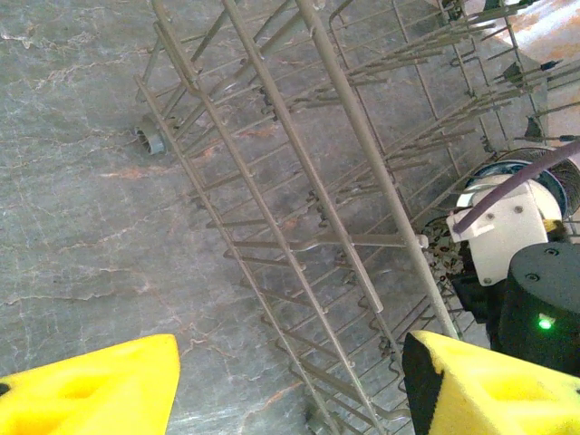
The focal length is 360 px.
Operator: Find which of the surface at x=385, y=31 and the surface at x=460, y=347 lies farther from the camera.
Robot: surface at x=385, y=31
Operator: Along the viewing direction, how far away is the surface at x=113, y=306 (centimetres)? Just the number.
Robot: 29.6
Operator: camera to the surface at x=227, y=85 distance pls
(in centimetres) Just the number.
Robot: 16.4
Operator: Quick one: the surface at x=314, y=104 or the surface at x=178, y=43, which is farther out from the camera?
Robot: surface at x=314, y=104
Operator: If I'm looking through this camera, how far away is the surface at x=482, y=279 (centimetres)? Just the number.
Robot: 29.7
